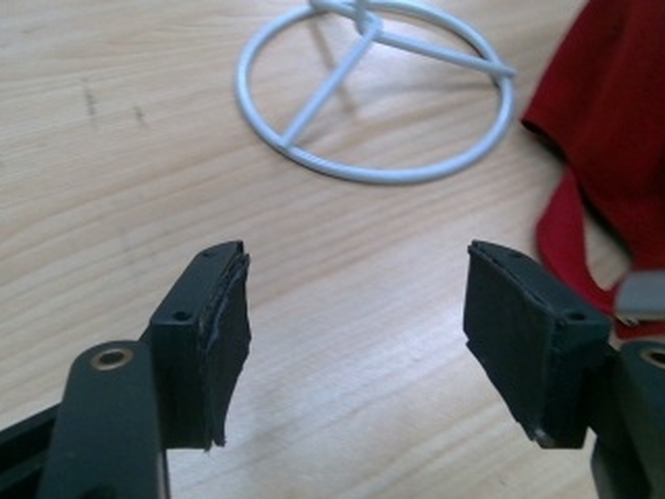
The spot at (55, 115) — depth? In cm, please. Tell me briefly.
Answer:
Estimated at 20.8 cm.
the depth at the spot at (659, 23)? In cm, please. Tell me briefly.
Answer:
Looks like 15.8 cm.
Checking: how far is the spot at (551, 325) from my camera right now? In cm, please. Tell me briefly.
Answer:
Depth: 7.2 cm.
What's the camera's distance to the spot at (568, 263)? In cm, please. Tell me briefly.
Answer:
Depth: 17.6 cm.
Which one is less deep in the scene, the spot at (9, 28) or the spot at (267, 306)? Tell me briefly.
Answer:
The spot at (267, 306), by the look of it.
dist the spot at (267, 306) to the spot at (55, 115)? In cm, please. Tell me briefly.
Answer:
About 14.5 cm, straight-line.
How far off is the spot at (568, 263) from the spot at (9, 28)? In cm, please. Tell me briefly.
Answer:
Straight line: 30.7 cm.
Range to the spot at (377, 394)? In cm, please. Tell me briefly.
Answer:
Roughly 14.8 cm from the viewpoint.
